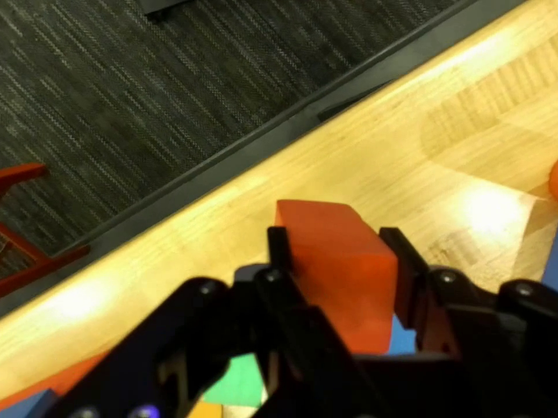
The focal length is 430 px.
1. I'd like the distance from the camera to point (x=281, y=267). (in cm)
13.3 cm
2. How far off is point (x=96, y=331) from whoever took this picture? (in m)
0.296 m
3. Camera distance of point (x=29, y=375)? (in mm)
302 mm
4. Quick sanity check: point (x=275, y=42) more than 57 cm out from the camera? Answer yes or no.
yes
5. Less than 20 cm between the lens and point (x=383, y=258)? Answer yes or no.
yes
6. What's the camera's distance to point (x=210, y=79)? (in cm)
115.7 cm
